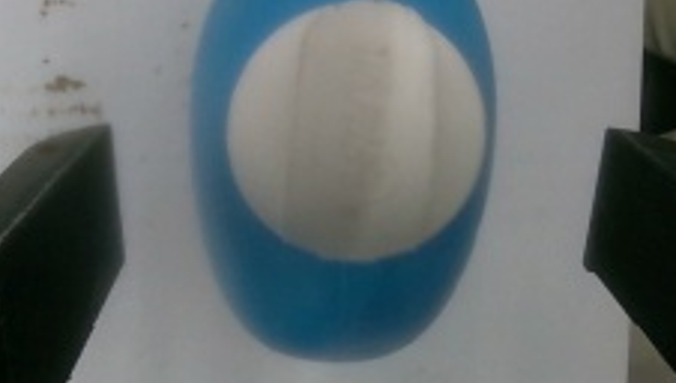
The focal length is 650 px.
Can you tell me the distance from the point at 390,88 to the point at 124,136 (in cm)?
21.5

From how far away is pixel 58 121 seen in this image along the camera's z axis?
26.3 cm

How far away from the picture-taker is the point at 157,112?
26.4cm

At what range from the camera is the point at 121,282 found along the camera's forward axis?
27.6 centimetres

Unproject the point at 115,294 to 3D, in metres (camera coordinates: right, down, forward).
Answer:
(-0.096, 0.044, 0.277)

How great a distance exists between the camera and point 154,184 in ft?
0.884

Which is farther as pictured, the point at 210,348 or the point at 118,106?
the point at 210,348

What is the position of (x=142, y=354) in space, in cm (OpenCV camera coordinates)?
(-8.6, 7.1, 28.2)

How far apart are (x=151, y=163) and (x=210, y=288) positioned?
5.9cm

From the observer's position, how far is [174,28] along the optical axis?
259 mm

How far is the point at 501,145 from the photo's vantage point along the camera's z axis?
27.4cm

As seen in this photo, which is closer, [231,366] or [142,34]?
[142,34]

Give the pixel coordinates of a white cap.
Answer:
(360, 145)

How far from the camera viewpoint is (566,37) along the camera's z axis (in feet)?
0.879

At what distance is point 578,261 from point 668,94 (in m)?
0.281

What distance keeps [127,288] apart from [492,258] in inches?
6.15

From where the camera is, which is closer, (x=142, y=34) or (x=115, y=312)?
(x=142, y=34)

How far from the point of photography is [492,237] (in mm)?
281
